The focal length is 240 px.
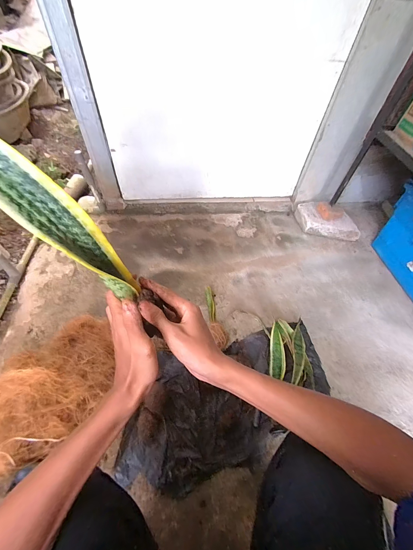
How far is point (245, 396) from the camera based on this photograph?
11.22 inches

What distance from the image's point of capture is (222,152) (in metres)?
1.068

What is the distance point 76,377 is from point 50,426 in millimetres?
110

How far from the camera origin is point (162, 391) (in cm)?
66.5

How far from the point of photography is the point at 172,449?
0.607 metres

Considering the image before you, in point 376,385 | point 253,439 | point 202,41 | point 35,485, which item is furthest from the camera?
point 202,41

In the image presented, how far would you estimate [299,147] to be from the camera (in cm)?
103.8

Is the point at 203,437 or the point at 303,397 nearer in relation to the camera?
the point at 303,397

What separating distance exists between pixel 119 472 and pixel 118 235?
2.637 ft

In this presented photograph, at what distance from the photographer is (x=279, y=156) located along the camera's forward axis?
1085 mm

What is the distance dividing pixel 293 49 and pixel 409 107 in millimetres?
435

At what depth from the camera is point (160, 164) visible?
1.020 meters

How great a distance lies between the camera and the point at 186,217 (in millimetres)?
1135

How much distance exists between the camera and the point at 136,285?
1.042 feet

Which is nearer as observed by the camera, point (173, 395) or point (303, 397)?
point (303, 397)

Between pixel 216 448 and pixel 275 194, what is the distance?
1084 mm

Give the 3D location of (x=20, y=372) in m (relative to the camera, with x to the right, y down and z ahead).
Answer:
(-0.433, 0.229, 0.580)

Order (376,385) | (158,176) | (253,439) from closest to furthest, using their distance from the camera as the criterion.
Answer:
1. (253,439)
2. (376,385)
3. (158,176)

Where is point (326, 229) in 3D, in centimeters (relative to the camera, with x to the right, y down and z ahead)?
(54.3, -20.5, 108.9)

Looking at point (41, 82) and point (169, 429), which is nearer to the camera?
point (169, 429)

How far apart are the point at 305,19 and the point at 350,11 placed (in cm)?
12.8

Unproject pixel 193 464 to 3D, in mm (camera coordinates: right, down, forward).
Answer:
(-31, 462, 596)

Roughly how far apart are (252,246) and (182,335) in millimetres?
837
